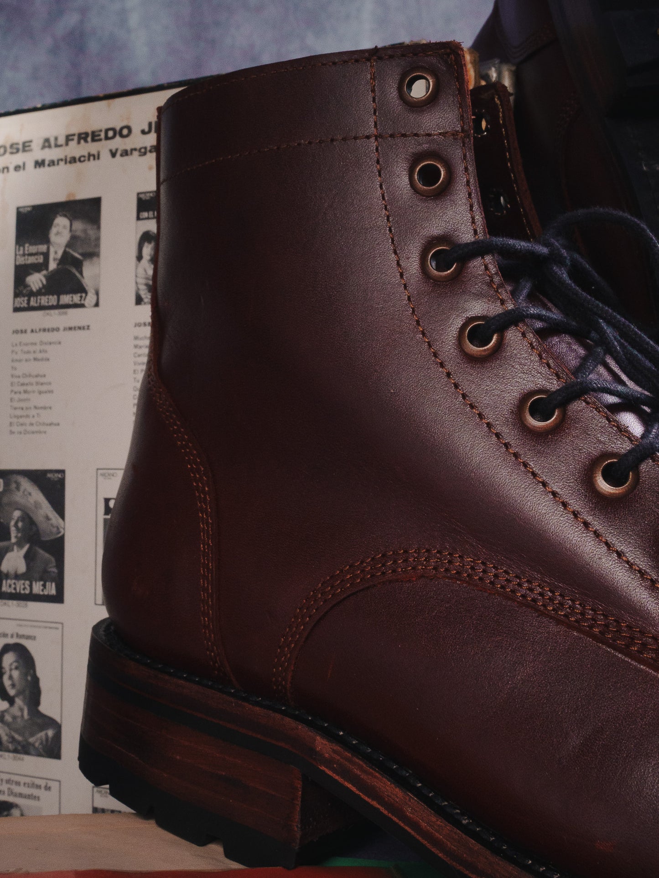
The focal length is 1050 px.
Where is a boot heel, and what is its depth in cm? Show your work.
Pixel: (200, 772)
Edge pixels: (87, 701), (329, 852)
Size in the image = √((329 - 87)² + (852 - 701)²) = 285 px
Real size ≈ 8.0 cm
Depth = focal length × real size / size in the image = 1050 × 8.0 / 285 = 29.5 cm
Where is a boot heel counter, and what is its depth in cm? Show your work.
Pixel: (163, 542)
Edge pixels: (147, 369), (174, 664)
Size in the image = √((174 - 147)² + (664 - 369)²) = 296 px
Real size ≈ 8.7 cm
Depth = focal length × real size / size in the image = 1050 × 8.7 / 296 = 30.9 cm
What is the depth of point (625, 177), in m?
0.379
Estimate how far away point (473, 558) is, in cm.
27.1
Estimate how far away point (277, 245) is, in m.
0.292
